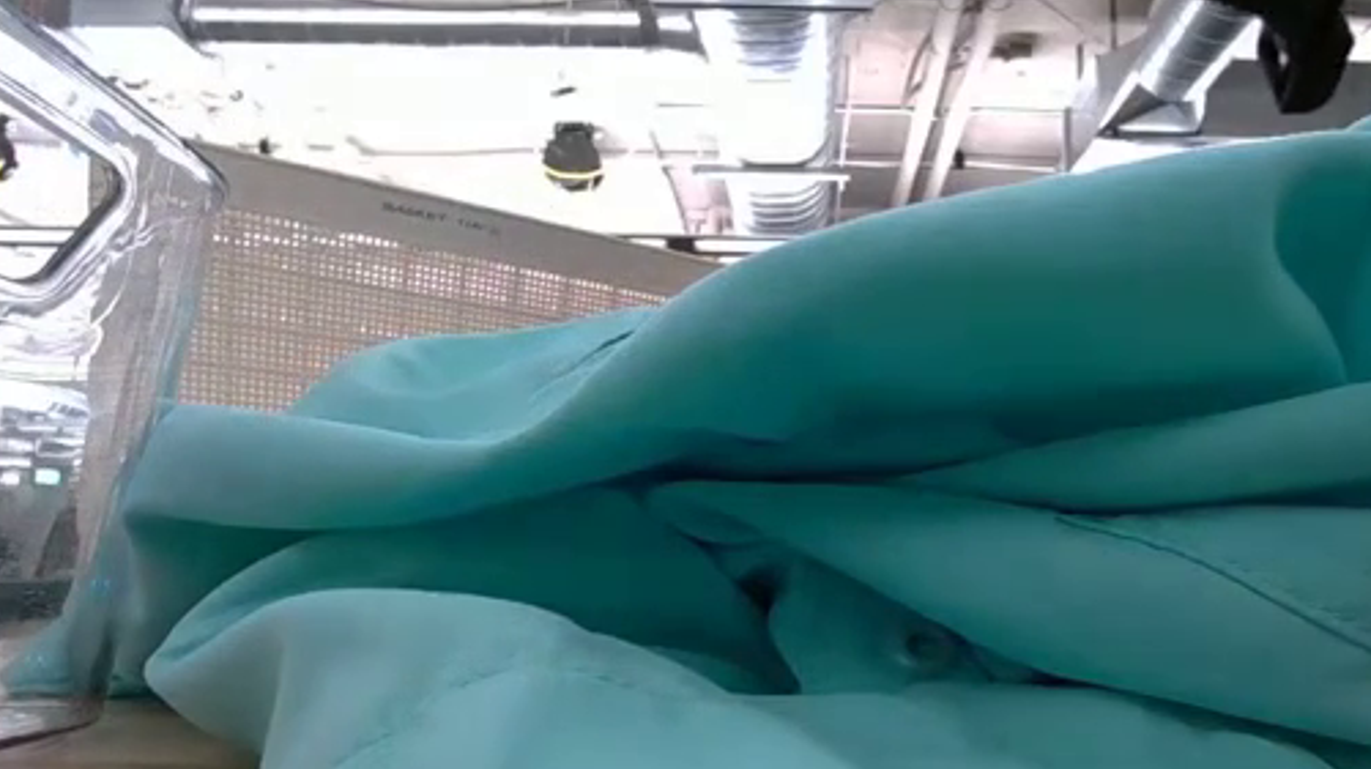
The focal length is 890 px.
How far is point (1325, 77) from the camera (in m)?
0.45
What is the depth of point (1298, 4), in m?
0.42
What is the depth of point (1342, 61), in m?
0.44
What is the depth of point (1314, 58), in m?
0.44
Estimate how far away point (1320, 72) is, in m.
0.45
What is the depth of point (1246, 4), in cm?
42.6
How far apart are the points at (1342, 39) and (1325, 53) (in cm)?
1.1
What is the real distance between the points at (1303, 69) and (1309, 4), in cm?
3.6
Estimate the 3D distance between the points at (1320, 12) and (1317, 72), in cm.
3.0
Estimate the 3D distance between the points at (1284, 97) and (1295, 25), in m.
0.04
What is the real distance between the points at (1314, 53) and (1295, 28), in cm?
2.0
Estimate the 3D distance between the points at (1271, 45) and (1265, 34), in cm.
0.7
